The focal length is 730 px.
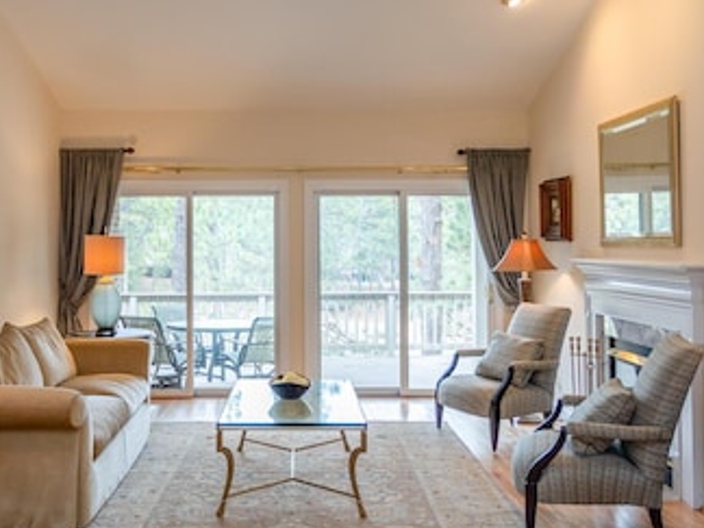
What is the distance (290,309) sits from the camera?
21.0ft

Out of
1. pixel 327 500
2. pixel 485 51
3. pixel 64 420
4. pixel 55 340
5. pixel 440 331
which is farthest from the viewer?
pixel 440 331

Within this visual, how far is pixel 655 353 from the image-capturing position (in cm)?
358

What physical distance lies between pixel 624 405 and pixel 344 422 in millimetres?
1299

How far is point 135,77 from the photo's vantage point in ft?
18.5

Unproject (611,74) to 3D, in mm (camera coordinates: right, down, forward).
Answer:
(1685, -1249, 4910)

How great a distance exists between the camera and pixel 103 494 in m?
3.72

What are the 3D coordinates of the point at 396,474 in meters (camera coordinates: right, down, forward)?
(0.24, 1.22, 4.37)

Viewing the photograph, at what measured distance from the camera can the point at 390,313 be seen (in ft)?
21.5

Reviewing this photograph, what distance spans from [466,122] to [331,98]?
123 cm

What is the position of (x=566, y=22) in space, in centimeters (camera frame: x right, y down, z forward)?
(152, -174, 532)

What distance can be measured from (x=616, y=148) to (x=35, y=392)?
149 inches

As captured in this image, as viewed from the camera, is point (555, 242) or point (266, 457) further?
point (555, 242)

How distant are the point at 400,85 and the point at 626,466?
3.60 metres

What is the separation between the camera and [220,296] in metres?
6.38

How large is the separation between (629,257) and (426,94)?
2.25 m

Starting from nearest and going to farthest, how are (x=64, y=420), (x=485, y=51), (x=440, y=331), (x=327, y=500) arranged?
(x=64, y=420), (x=327, y=500), (x=485, y=51), (x=440, y=331)

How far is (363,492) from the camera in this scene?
407 centimetres

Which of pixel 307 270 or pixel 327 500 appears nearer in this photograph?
pixel 327 500

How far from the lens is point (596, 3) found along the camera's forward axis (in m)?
5.07

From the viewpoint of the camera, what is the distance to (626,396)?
11.4 ft

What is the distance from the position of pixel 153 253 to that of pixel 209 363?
1.11 meters
